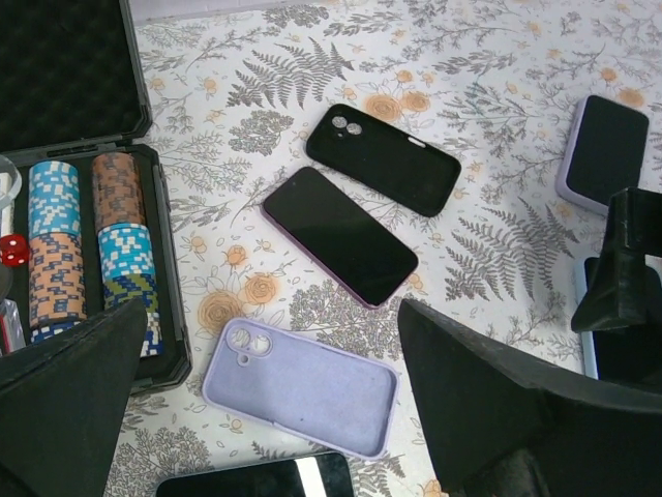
To grasp the lilac-cased phone at (605,150), the gripper must open about 3.1 inches.
Between the lilac-cased phone at (605,150) and the empty lilac case at (302,385), the more distant from the lens is the lilac-cased phone.
The lilac-cased phone at (605,150) lies at a distance from the empty lilac case at (302,385) of about 16.1 inches.
